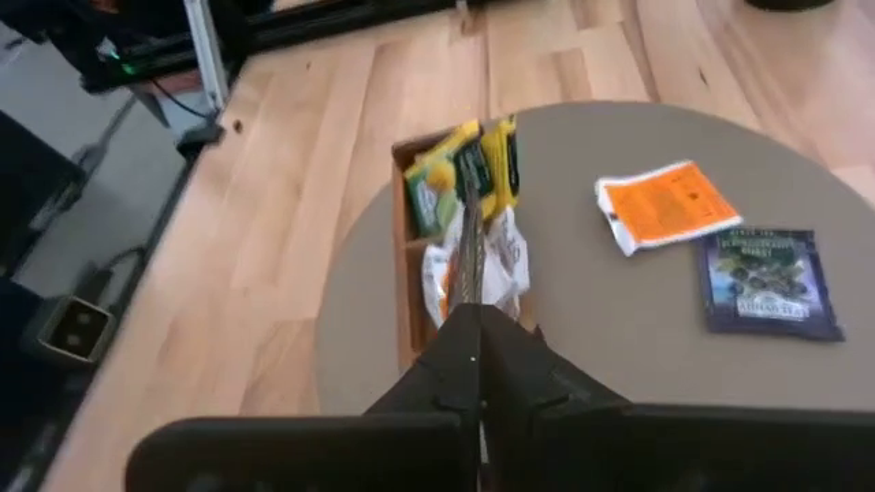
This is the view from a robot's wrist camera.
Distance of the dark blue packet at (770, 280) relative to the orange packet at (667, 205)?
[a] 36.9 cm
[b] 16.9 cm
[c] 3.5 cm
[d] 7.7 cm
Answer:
[d] 7.7 cm
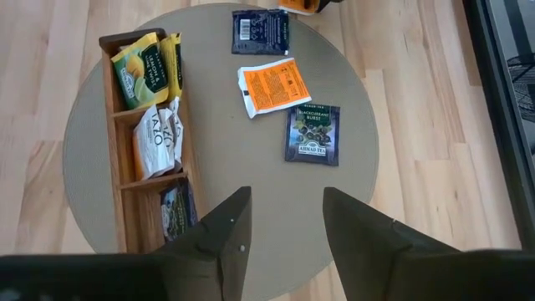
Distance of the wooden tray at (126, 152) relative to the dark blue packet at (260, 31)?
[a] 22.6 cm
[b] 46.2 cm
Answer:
[a] 22.6 cm
